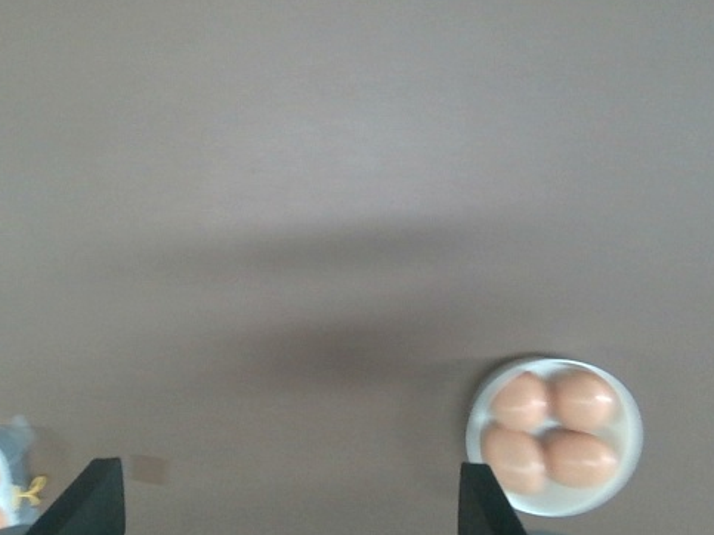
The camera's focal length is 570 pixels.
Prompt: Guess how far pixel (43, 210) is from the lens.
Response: about 435 millimeters

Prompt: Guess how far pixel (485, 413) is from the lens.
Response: about 417 millimeters

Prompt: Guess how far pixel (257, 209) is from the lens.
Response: about 436 millimeters

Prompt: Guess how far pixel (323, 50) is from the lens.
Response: about 421 millimeters

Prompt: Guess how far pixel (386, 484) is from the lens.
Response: about 463 millimeters

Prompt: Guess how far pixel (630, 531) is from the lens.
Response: about 468 millimeters

